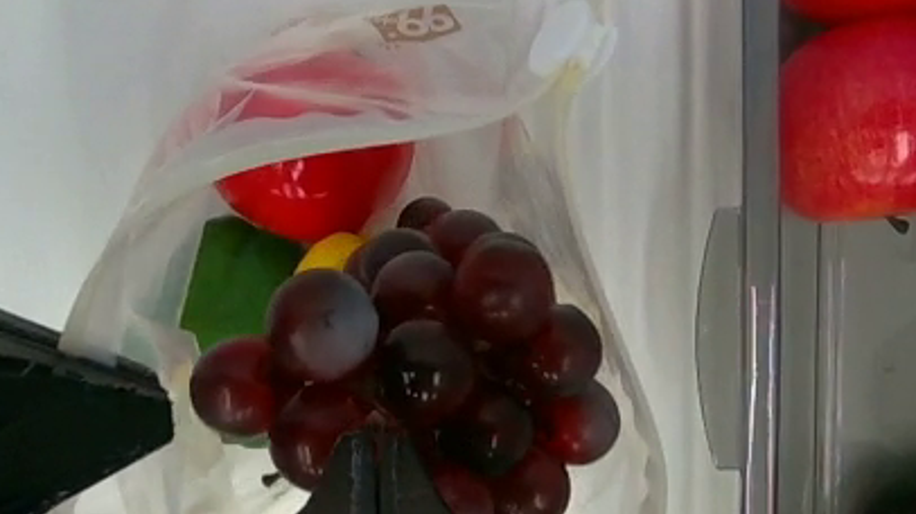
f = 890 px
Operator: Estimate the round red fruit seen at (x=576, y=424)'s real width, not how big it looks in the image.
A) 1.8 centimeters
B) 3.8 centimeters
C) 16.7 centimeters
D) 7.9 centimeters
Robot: A
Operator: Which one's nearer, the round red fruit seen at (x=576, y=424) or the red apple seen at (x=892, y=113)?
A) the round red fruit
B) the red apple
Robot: A
